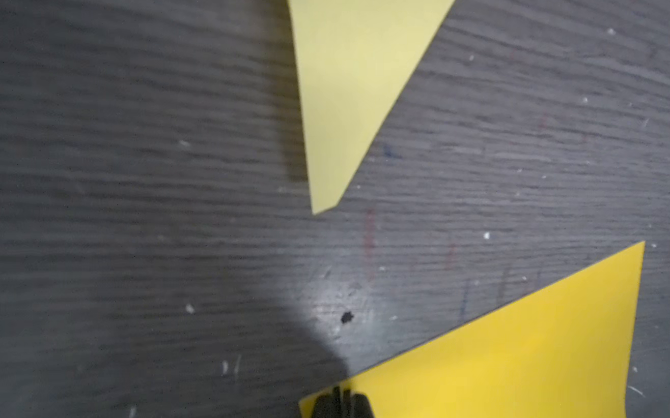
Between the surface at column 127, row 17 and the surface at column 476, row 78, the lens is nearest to the surface at column 127, row 17.
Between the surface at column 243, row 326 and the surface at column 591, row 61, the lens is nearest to the surface at column 243, row 326.
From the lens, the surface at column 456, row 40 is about 8.5 cm away.
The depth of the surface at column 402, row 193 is 8.9 cm.
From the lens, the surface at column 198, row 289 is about 7.5 cm away.
